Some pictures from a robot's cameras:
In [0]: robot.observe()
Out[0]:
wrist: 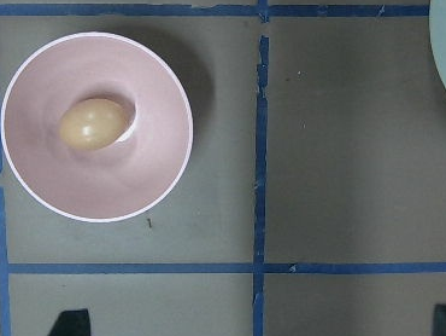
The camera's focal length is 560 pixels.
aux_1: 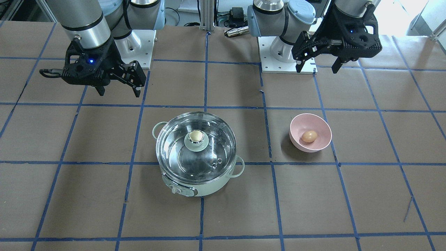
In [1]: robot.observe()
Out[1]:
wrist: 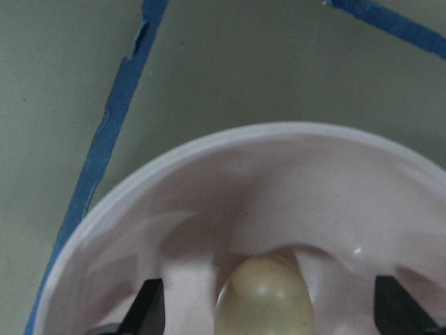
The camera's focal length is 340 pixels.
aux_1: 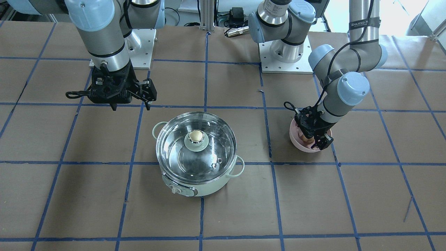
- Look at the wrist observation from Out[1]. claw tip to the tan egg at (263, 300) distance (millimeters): 20
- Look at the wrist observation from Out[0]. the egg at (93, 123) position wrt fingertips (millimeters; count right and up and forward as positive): -113, 23, 308
